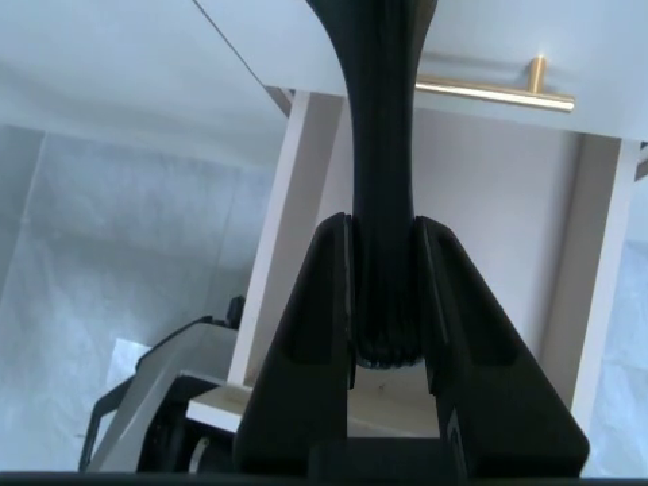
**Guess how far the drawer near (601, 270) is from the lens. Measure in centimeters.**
42.8 cm

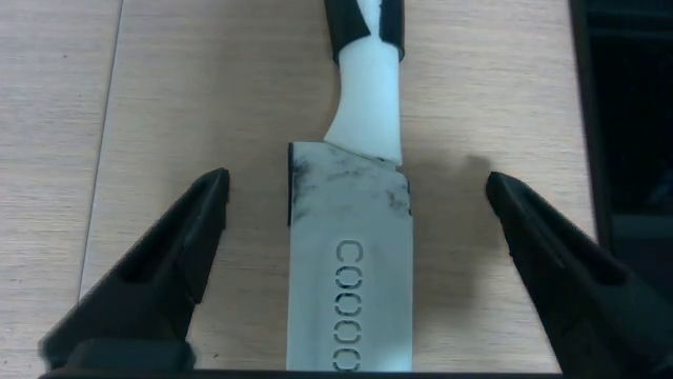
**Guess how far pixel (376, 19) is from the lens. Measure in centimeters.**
13.8 cm

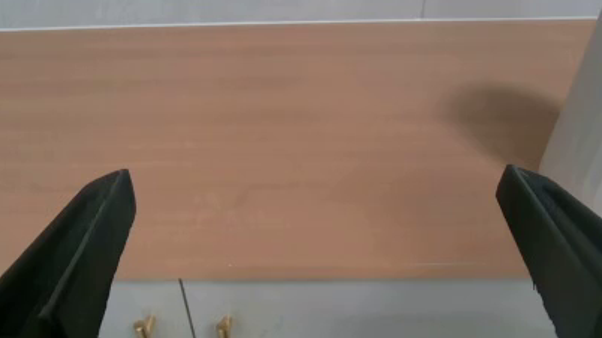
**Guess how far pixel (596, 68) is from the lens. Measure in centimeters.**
42.9 cm

